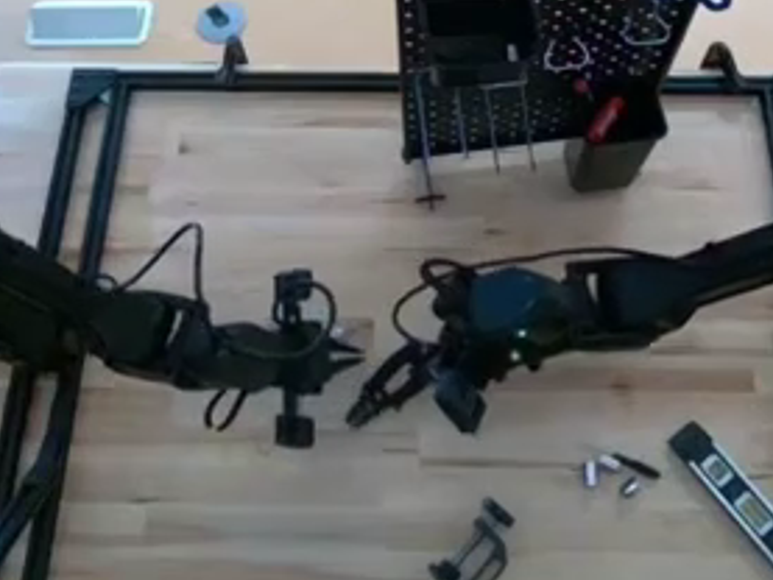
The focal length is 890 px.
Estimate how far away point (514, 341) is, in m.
0.829
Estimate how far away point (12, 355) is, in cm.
90.8
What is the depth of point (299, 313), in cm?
91.7
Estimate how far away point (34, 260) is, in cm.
73.8
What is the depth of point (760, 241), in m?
0.713
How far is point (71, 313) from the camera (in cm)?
76.3
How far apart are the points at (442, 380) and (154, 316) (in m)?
0.272
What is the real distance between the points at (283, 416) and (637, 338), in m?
0.370
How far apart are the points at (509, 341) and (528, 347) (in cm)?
1.9
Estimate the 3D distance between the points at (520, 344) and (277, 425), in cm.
27.4
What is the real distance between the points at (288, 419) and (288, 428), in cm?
0.8
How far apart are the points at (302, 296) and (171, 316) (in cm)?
13.4
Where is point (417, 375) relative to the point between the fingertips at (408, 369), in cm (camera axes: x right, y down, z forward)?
0.9, 0.3, -1.4
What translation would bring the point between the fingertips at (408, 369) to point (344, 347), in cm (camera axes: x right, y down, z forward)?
-6.9, -1.9, 2.8
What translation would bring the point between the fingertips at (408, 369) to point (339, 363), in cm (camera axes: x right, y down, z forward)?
-7.4, -0.2, 2.0
